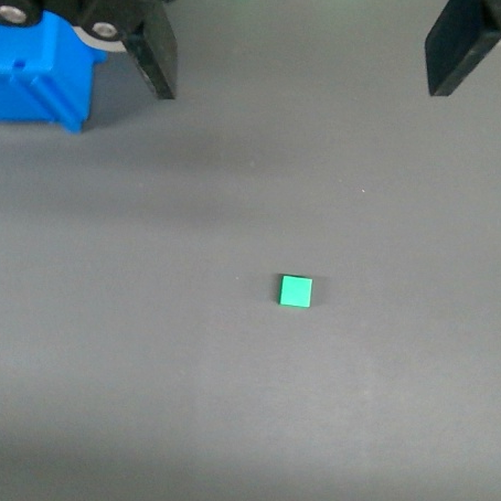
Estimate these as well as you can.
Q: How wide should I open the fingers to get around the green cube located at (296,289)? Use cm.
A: 4.0 cm
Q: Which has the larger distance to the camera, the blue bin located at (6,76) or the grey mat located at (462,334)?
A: the grey mat
